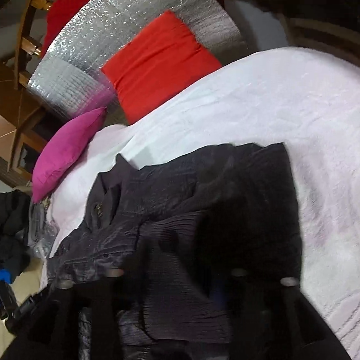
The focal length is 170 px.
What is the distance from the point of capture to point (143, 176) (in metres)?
0.245

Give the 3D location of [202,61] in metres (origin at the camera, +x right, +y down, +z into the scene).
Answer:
(0.076, -0.388, 0.455)

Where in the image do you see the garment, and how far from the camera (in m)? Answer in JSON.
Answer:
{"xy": [199, 205], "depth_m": 0.139}

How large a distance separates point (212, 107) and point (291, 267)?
28.2 cm

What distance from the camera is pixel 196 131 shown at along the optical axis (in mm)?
276

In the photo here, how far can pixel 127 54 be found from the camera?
0.533 meters

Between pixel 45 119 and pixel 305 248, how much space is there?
1.166 m

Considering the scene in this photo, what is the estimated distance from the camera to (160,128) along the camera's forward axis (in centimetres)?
37.7

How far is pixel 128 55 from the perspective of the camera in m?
0.533

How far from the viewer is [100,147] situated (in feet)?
1.590

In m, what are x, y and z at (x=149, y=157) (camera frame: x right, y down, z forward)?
(-0.058, -0.043, 0.325)

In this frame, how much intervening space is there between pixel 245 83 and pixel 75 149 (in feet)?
1.593

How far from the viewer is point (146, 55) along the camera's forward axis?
503 millimetres

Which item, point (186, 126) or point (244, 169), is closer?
point (244, 169)

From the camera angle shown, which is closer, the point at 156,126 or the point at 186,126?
the point at 186,126

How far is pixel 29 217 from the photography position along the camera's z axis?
1.798 ft

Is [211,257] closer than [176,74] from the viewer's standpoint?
Yes

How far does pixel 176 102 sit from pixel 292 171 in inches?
13.96
